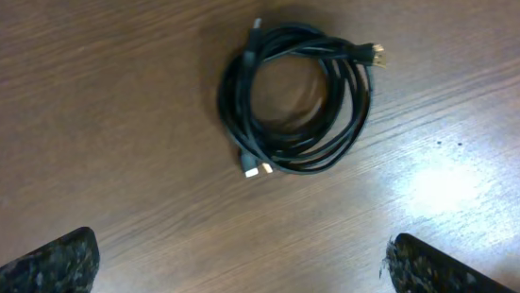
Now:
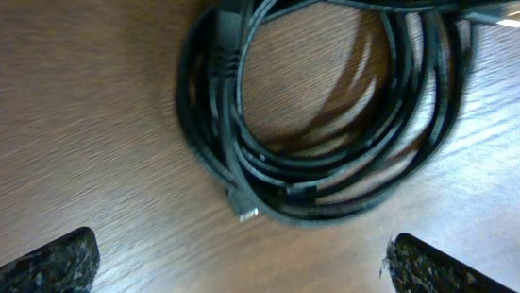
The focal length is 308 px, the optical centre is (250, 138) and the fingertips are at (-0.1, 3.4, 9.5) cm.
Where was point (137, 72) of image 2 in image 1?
[197, 85]
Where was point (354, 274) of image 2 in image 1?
[320, 229]
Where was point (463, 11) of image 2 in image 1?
[353, 58]
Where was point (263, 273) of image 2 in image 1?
[258, 223]
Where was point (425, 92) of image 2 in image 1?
[347, 100]
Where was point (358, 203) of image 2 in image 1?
[320, 162]
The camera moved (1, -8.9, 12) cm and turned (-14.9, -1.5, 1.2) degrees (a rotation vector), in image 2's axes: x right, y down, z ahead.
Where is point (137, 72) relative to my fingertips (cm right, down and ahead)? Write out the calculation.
Match in image 1: (197, 85)
Lens distortion: small
Corrected for the turn = (197, 85) rotated by (14.9, 1.5, -1.2) degrees = (199, -2)
Shift in y = -2 − 72 = -74 px
Pixels from centre = -2 − 138 = -140 px
Depth = (focal length × move down − pixels from centre × move ahead) / shift = (308 × (-8.9) − (-140) × 12) / (-74) = (-2741.2 − (-1680)) / (-74) = -1061.2 / (-74) = 14.3 cm
Right of the camera = (x − centre x) × depth / focal length = (137 − 250) × 14.3 / 308 = -5.2 cm
Down from the camera = (y − centre y) × depth / focal length = (72 − 138) × 14.3 / 308 = -3.1 cm
From the fingertips = (right, down, depth) − fingertips = (-5.2, -3.1, 14.3) − (-0.1, 3.4, 9.5) = (-5.1, -6.5, 4.8) cm
Would closing now pinch that exact spot? no
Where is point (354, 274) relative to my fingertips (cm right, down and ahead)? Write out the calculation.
Match in image 1: (320, 229)
Lens distortion: small
Corrected for the turn = (320, 229) rotated by (14.9, 1.5, -1.2) degrees = (327, 145)
Shift in y = 145 − 274 = -129 px
Pixels from centre = 145 − 138 = 7 px
Depth = (focal length × move down − pixels from centre × move ahead) / shift = (308 × (-8.9) − 7 × 12) / (-129) = (-2741.2 − 84) / (-129) = -2825.2 / (-129) = 21.9 cm
Right of the camera ≈ 7.5 cm
Down from the camera ≈ 9.8 cm
From the fingertips = (right, down, depth) − fingertips = (7.5, 9.8, 21.9) − (-0.1, 3.4, 9.5) = (7.6, 6.4, 12.4) cm
Would closing now pinch that exact spot? no
